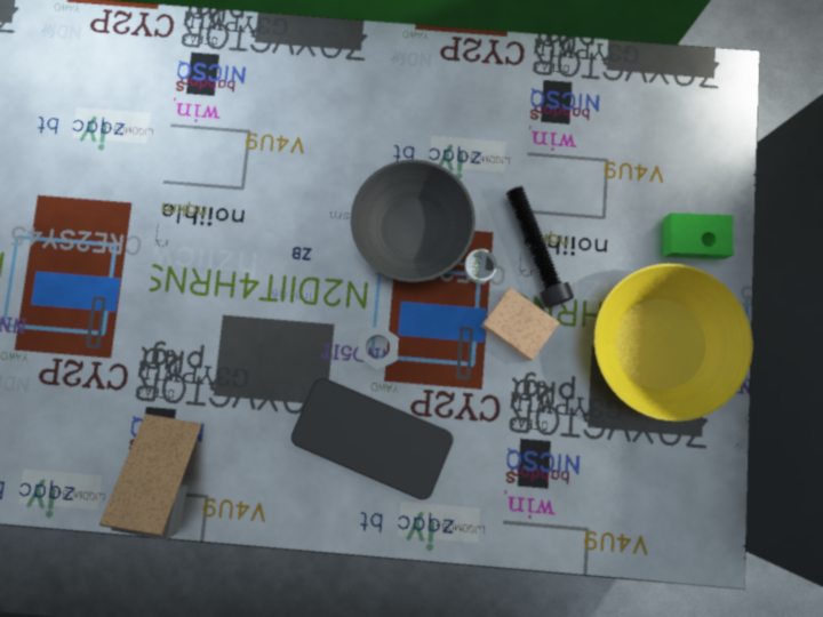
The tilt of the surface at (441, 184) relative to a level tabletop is 57°.
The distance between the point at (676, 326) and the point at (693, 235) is 9.3 cm.
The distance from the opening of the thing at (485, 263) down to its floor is 1.4 cm.
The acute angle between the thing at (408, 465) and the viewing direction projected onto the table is 66°.
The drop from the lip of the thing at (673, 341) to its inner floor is 3.7 cm.
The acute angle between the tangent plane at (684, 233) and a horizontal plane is 0°.
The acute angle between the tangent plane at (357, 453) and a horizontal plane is 0°.
